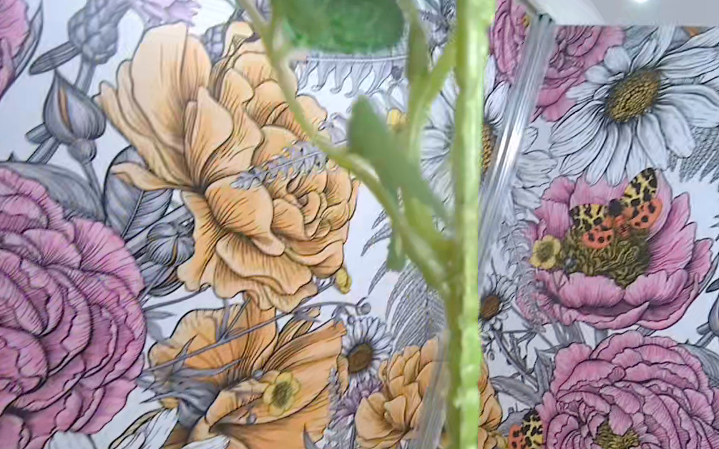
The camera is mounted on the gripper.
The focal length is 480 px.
What is the depth value of point x=657, y=128?
(A) 1475 millimetres
(B) 707 millimetres
Answer: (B) 707 millimetres
closest to cam between point x=601, y=207 and point x=692, y=442?
(A) point x=601, y=207
(B) point x=692, y=442
Answer: (B) point x=692, y=442
distance camera point x=307, y=241
(A) 403 millimetres
(B) 2384 millimetres
(C) 728 millimetres
(D) 1318 millimetres
Answer: (C) 728 millimetres
Estimate how far from the lens point x=624, y=314 is.
(A) 341 millimetres
(B) 697 millimetres
(C) 81 millimetres
(D) 166 millimetres
Answer: (B) 697 millimetres
If you stretched a string from point x=695, y=237 straight to point x=601, y=207, how long would it be?
(A) 89 millimetres
(B) 159 millimetres
Answer: (B) 159 millimetres
Would you say point x=615, y=222 sits under 1000 millimetres away from the camera?
(A) No
(B) Yes
Answer: (B) Yes
Work out how far point x=695, y=237 is from the camera's viewpoint.
(A) 636 millimetres
(B) 1073 millimetres
(C) 377 millimetres
(D) 223 millimetres
Answer: (A) 636 millimetres
